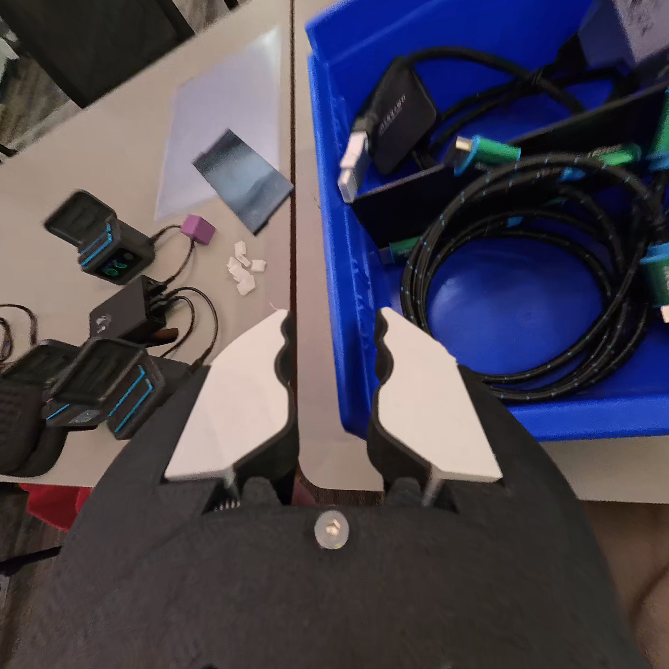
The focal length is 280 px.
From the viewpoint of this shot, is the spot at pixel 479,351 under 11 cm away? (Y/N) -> N
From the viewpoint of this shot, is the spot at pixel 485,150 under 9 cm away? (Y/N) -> N
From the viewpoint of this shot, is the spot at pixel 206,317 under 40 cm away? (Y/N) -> Y
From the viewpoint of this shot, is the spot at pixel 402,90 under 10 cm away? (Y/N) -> N
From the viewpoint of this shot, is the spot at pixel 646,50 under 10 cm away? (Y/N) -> N
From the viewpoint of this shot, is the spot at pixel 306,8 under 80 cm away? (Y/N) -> Y
